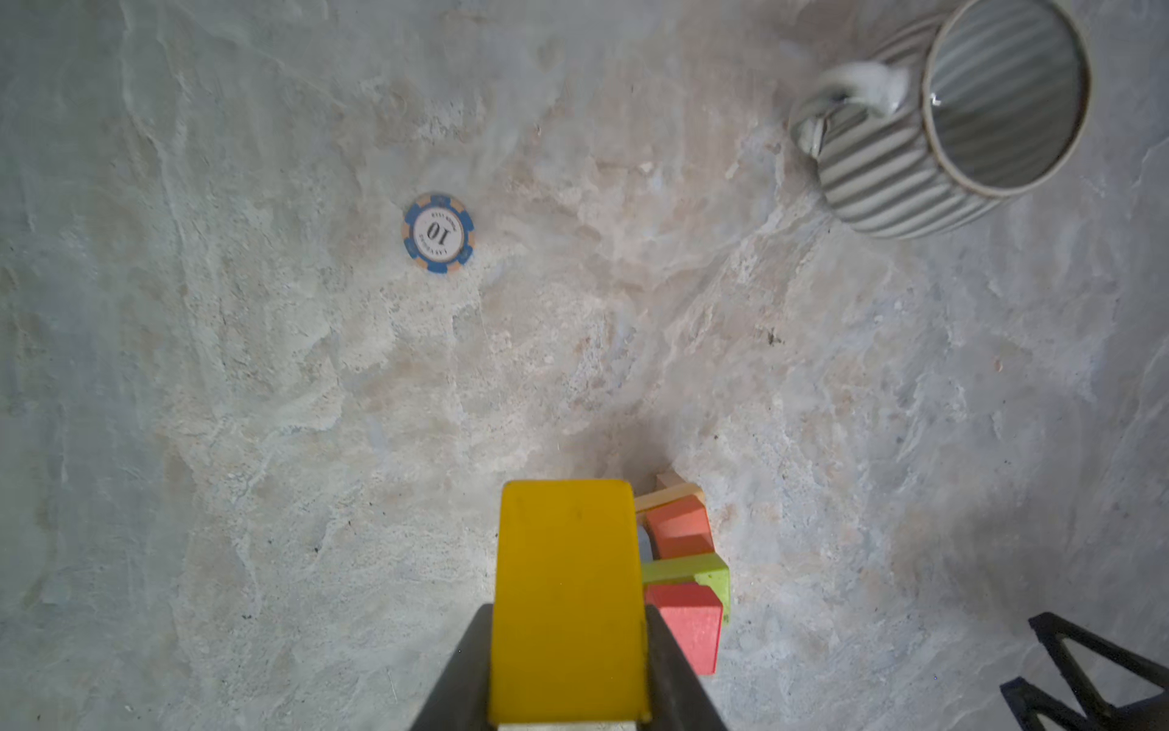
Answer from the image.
Operator: If the blue poker chip located at x=436, y=229 rolls and bumps the red block located at x=679, y=526, does the red block located at x=679, y=526 get pushed left or right as the camera sees it?
Robot: right
Operator: Would the red block located at x=679, y=526 need a longer hook than the yellow block located at x=570, y=671 to pull it in to the camera?
Robot: yes
Operator: From the camera's viewpoint, should the green block located at x=704, y=569 be moved left or right to close the sideways gap to the blue poker chip located at x=436, y=229?
Robot: left
Operator: If the yellow block located at x=570, y=671 gets picked up only if it is not farther from the camera than the blue poker chip located at x=436, y=229, does the yellow block located at x=570, y=671 get picked up?
Robot: yes
